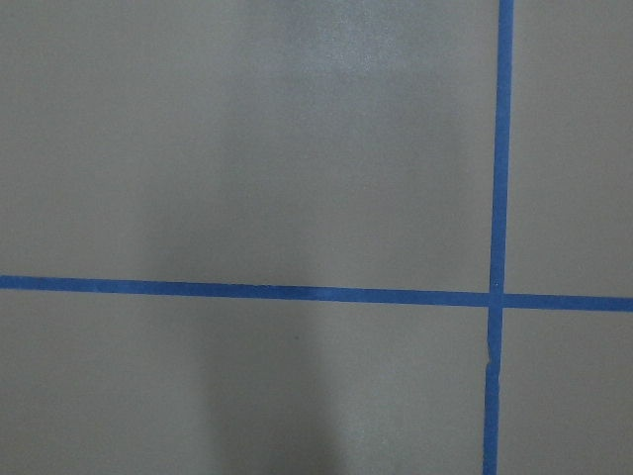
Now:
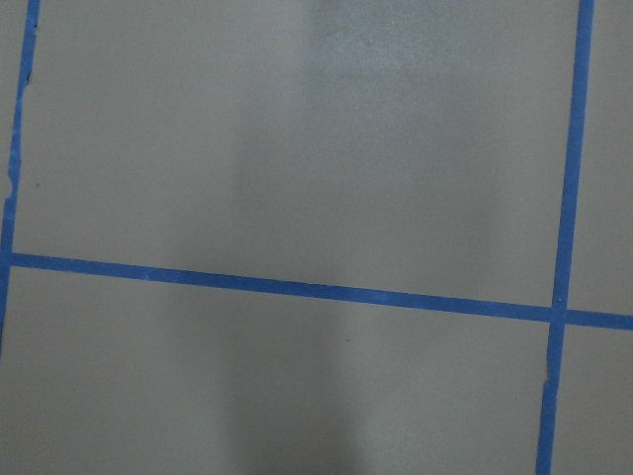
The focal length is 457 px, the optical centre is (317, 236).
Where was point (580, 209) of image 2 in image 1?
[511, 196]
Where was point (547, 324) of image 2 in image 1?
[486, 308]
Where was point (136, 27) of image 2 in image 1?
[67, 40]
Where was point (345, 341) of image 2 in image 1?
[294, 339]
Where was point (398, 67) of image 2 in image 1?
[328, 68]
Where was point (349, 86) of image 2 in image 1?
[282, 89]
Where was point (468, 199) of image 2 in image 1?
[403, 193]
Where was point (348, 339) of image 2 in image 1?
[296, 337]
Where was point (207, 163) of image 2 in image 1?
[146, 173]
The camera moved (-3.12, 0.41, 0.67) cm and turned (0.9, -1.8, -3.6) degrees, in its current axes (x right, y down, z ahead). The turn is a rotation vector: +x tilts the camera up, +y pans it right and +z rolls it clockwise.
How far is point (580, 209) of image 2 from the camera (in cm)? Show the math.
Same point in image 1: (511, 196)
Lens distortion: small
Without the rotation = (511, 196) rotated by (-0.9, 1.8, 3.6) degrees = (530, 216)
Disparity in x = 530 − 580 = -50 px
Pixels from centre = 530 − 317 = 213 px
Depth = (focal length × move right − pixels from centre × move ahead) ÷ disparity = (457 × (-3.12) − 213 × 0.67) ÷ (-50) = (-1425.84 − 142.71) ÷ (-50) = -1568.55 ÷ (-50) = 31.4 cm
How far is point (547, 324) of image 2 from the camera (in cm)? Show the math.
Same point in image 1: (486, 308)
Lens distortion: small
Without the rotation = (486, 308) rotated by (-0.9, 1.8, 3.6) degrees = (498, 327)
Disparity in x = 498 − 547 = -49 px
Pixels from centre = 498 − 317 = 181 px
Depth = (focal length × move right − pixels from centre × move ahead) ÷ disparity = (457 × (-3.12) − 181 × 0.67) ÷ (-49) = (-1425.84 − 121.27) ÷ (-49) = -1547.11 ÷ (-49) = 31.6 cm
